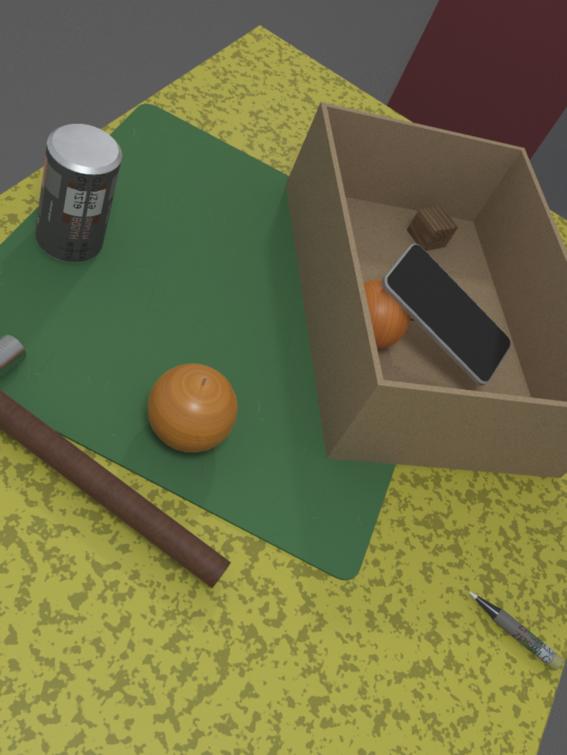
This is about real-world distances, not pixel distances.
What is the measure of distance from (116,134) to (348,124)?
0.264 metres

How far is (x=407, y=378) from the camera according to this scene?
0.873 m

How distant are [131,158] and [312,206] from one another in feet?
0.709

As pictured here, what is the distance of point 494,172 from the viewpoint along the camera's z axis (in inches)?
39.89

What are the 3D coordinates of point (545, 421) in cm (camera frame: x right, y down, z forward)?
(24.0, 4.0, 76.7)

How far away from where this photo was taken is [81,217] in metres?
0.772

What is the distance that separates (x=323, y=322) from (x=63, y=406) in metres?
0.266

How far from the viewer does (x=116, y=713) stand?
594 mm

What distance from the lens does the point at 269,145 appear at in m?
1.042

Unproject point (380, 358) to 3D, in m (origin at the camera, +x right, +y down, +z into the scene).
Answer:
(0.102, -0.020, 0.878)

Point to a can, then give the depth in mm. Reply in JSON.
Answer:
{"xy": [77, 192], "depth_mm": 747}

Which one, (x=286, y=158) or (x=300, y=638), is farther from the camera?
(x=286, y=158)

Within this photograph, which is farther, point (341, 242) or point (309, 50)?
point (309, 50)

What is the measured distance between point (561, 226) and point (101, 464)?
2.446ft

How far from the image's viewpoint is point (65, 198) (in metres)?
0.755

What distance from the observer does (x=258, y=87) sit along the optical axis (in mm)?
1109

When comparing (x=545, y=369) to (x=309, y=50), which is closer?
(x=545, y=369)

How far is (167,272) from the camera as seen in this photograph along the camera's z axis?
857 millimetres

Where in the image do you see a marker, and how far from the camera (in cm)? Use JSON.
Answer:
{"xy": [521, 634], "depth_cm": 72.6}
